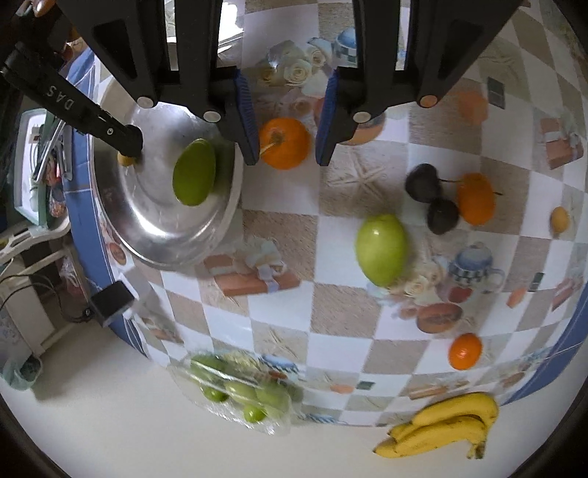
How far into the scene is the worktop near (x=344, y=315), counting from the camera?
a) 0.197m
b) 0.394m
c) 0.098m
a
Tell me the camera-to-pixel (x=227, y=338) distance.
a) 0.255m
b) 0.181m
a
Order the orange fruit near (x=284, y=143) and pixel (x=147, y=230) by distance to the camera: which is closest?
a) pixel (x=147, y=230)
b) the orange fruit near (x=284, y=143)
b
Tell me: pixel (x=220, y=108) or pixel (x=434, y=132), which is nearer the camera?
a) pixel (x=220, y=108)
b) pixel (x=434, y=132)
a
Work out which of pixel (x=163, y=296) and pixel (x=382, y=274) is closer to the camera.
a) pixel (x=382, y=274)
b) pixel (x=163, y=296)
a
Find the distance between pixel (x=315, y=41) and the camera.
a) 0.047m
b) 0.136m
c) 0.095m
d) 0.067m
b
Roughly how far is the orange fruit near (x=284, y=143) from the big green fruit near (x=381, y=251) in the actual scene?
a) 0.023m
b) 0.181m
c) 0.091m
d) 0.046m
c
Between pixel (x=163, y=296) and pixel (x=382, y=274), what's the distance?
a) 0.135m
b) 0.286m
b
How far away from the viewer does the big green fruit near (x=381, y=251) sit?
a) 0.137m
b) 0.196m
a
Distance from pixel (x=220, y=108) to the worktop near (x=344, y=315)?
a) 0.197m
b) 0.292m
a
